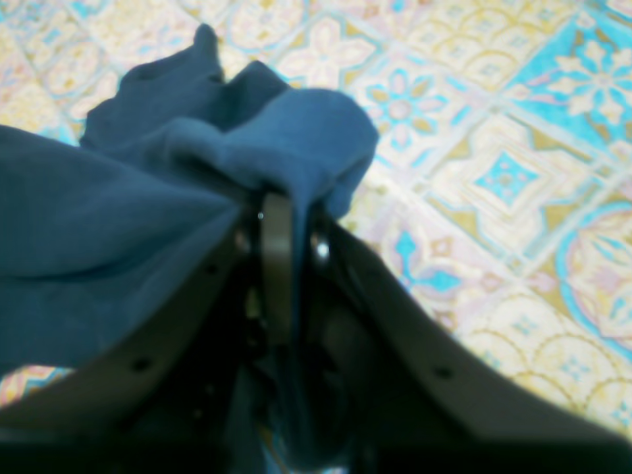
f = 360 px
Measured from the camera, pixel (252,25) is 349 millimeters away.
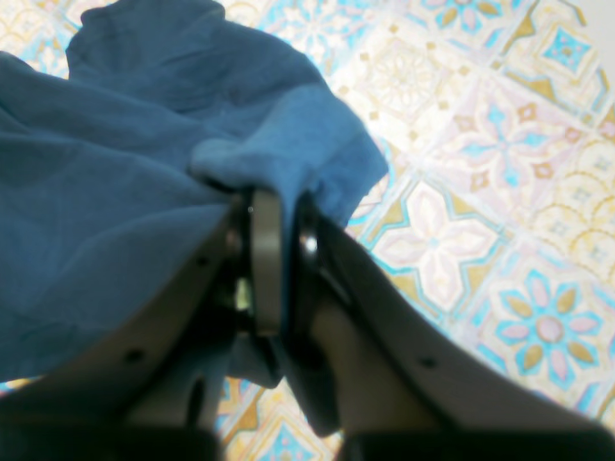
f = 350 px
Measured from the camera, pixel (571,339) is 252 millimeters away.
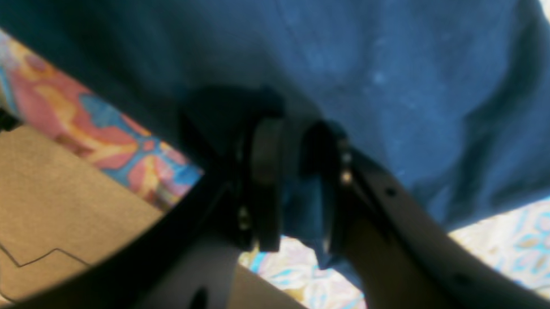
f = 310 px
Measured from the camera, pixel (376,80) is 123 millimeters away.
